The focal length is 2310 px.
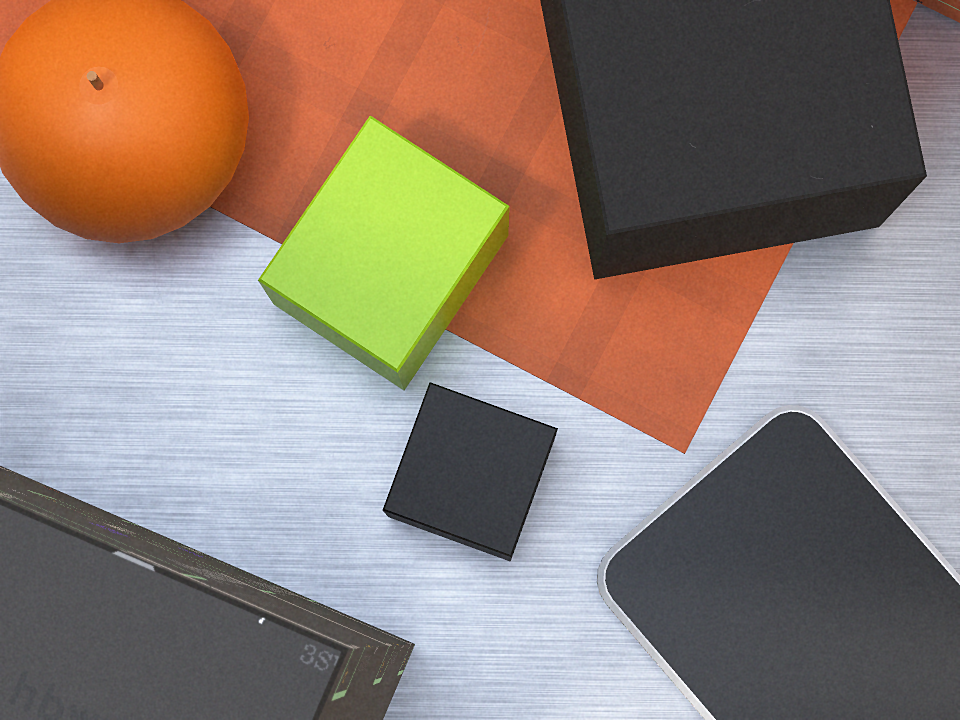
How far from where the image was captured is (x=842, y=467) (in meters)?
0.62

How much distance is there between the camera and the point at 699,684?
615mm

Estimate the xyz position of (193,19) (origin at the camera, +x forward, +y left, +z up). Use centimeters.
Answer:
(59.7, 7.4, 8.8)

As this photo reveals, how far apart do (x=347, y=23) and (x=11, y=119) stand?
0.347 feet

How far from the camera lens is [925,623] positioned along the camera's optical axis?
0.62 metres

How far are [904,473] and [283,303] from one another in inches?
6.90

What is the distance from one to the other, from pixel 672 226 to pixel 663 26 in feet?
0.16

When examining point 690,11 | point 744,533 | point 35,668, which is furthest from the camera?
point 744,533

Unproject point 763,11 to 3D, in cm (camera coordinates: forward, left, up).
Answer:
(57.0, -7.0, 8.6)

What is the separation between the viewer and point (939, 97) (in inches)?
25.29

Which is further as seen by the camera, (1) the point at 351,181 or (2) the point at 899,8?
(2) the point at 899,8

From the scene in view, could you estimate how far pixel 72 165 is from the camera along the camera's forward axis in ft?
1.91

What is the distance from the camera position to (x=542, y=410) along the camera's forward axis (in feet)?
2.08

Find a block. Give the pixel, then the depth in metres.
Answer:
(469, 471), 0.595 metres

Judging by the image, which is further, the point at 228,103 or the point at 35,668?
the point at 228,103

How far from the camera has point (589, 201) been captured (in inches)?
23.59

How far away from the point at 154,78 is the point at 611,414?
6.07 inches

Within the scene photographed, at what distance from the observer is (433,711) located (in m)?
0.62
